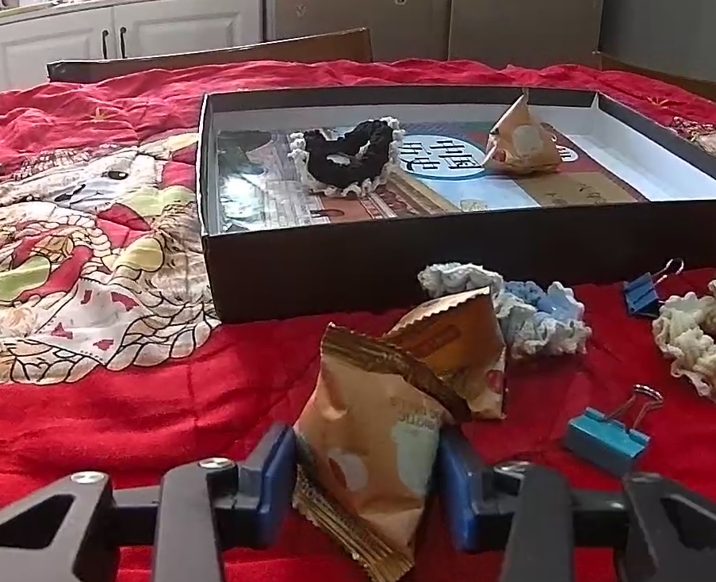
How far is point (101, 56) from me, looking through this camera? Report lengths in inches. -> 61.9 inches.
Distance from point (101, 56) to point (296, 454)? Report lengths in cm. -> 179.0 centimeters.
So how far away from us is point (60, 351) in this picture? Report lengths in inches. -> 8.4 inches.
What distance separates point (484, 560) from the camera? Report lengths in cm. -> 14.5 centimeters.
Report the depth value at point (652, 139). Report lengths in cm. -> 39.0 centimeters.
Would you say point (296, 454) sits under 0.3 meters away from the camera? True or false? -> True.
